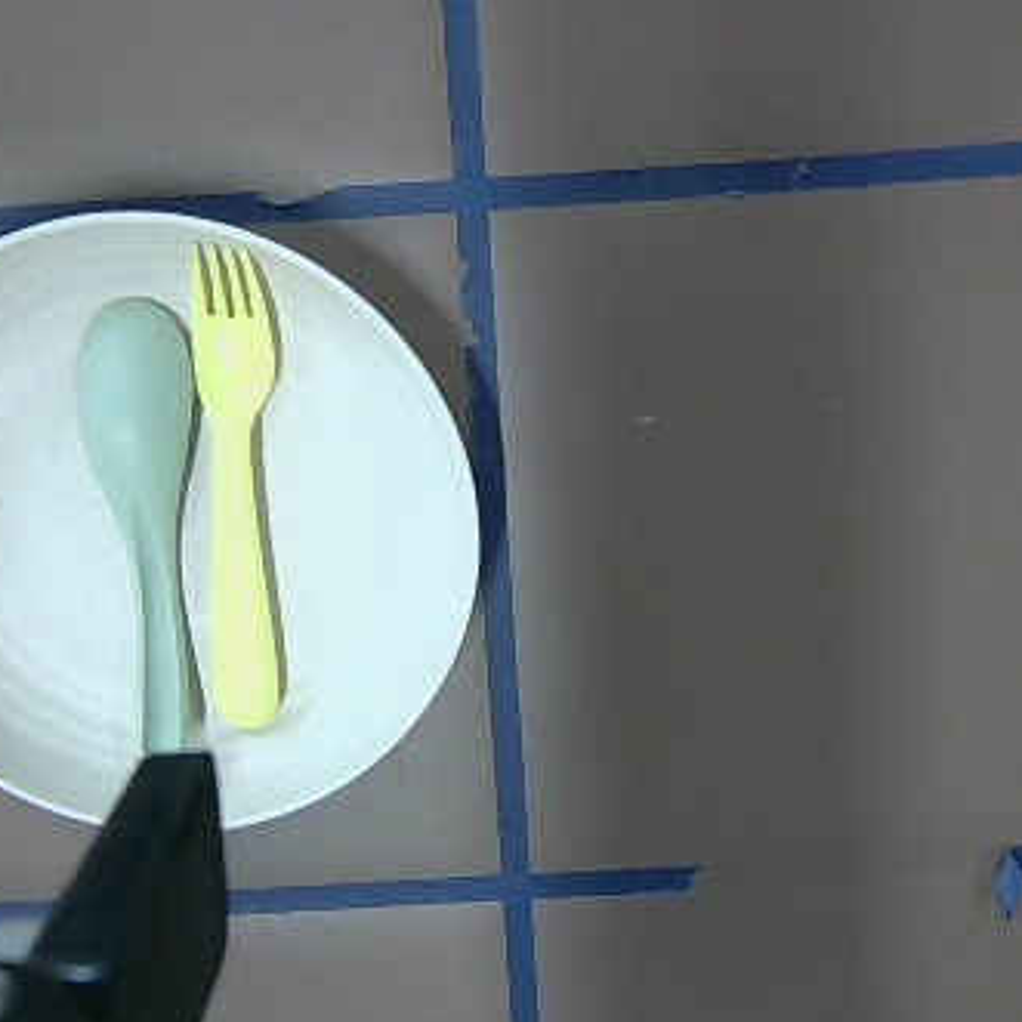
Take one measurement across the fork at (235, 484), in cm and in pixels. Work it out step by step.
Actual size: about 15.6 cm
Opposite edges: (233, 248), (238, 726)
Size in the image = sqrt((238 - 233)^2 + (726 - 248)^2) = 478 px
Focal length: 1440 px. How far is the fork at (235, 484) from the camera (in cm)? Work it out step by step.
Distance = focal length * actual size / size in the image = 1440 * 15.6 / 478 = 47.0 cm
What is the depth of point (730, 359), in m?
0.45
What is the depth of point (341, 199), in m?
0.44
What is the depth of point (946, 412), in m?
0.45
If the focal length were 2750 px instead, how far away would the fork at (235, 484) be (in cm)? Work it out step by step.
Distance = focal length * actual size / size in the image = 2750 * 15.6 / 478 = 89.7 cm
